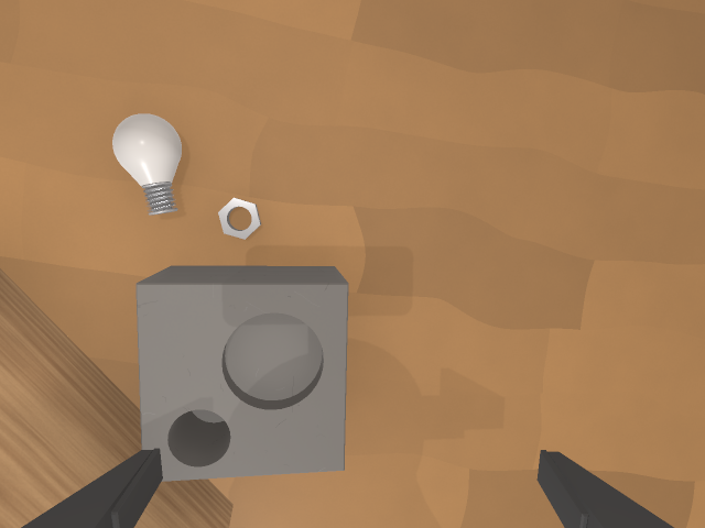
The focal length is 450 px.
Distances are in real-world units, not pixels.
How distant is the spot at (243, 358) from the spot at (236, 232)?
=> 2.2 inches
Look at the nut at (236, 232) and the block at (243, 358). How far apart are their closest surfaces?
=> 0.5 inches
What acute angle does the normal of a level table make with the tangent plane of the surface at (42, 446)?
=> 0 deg
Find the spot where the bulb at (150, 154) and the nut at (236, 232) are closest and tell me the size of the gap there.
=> 0.6 inches
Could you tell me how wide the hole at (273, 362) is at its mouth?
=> 1.4 inches
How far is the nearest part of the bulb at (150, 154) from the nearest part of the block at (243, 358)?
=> 0.9 inches
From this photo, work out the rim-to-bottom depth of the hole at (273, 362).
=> 0.3 inches
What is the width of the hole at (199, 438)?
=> 0.9 inches
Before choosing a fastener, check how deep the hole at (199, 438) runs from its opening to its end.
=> 1.4 inches
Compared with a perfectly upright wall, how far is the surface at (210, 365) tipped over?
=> 90 deg
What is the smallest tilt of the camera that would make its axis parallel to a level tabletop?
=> 79 deg
